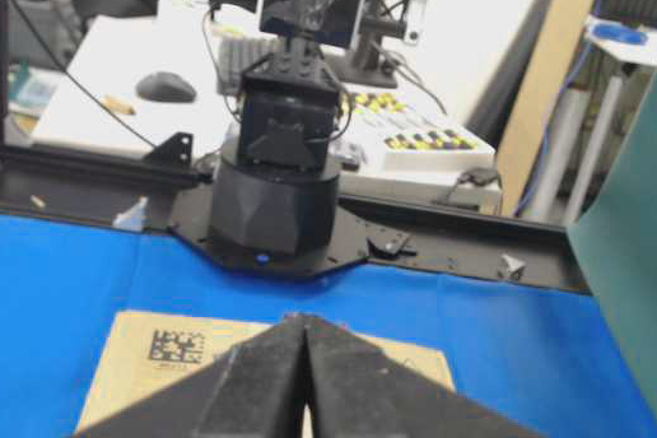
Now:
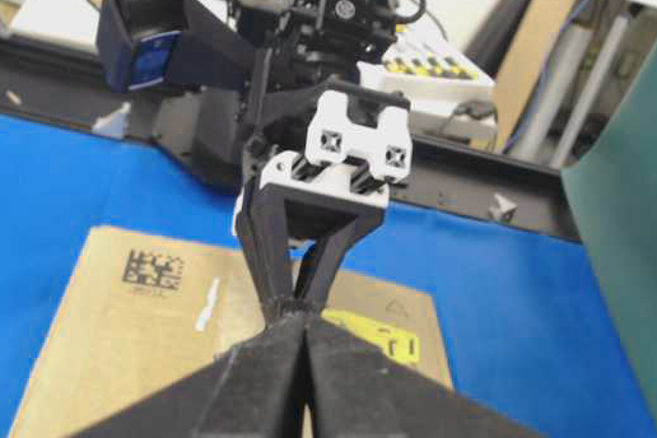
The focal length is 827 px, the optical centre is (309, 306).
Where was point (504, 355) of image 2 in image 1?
[524, 408]
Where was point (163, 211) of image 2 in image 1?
[184, 296]
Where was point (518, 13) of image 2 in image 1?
[515, 83]
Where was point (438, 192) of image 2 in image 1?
[448, 258]
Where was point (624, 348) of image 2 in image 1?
[642, 392]
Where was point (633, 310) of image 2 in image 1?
[647, 354]
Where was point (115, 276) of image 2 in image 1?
[141, 356]
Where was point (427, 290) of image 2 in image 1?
[441, 349]
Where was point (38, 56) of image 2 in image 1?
[59, 161]
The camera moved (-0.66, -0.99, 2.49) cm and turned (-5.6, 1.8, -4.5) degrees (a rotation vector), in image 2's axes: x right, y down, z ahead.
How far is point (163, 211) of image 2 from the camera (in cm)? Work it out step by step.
In image 1: (184, 296)
Lens distortion: small
Without the rotation = (184, 296) rotated by (5.6, -1.8, 4.5) degrees = (161, 204)
Disparity in y = 204 - 211 = -7 px, too small to triangulate
Depth by eye: about 70.4 cm
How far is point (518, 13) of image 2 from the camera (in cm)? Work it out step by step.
In image 1: (515, 83)
Lens distortion: small
Without the rotation = (515, 83) rotated by (5.6, -1.8, 4.5) degrees = (514, 12)
Disparity in x = 514 - 518 = -4 px, too small to triangulate
Depth by eye: about 271.1 cm
